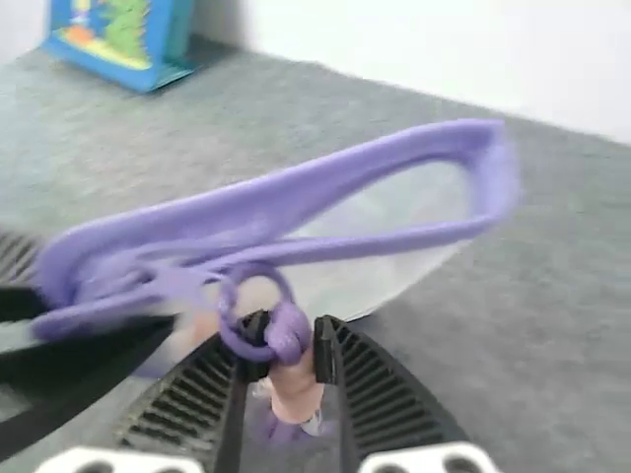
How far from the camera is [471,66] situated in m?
0.456

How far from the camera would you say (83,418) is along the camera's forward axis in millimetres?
272

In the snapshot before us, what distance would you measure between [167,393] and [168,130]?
16.35 inches

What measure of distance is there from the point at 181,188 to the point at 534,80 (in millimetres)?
353

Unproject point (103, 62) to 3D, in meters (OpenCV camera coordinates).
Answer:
(-0.260, -0.205, 0.523)

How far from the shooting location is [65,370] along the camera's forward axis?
0.397 ft

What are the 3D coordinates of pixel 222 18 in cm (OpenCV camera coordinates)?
(-13.0, -27.8, 56.7)

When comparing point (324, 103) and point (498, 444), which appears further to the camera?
point (324, 103)

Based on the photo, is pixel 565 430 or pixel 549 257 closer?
pixel 565 430

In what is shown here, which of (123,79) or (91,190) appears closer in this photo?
(91,190)

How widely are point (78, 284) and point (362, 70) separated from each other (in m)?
0.458

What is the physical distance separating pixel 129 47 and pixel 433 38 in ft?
1.099

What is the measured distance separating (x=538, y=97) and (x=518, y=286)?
22.4cm

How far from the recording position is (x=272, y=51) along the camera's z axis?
56.2 cm

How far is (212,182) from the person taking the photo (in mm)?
406

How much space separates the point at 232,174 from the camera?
0.413 m

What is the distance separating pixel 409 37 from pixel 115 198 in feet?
1.095

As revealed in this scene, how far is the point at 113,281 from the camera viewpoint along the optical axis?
0.414 feet

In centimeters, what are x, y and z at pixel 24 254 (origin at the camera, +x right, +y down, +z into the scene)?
(-8.8, 0.5, 13.1)

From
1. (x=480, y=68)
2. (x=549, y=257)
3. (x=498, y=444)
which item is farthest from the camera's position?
(x=480, y=68)

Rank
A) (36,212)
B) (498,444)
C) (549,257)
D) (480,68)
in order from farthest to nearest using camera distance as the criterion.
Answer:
(480,68) → (36,212) → (549,257) → (498,444)

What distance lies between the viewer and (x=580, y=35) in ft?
1.284

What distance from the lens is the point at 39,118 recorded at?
1.586 feet
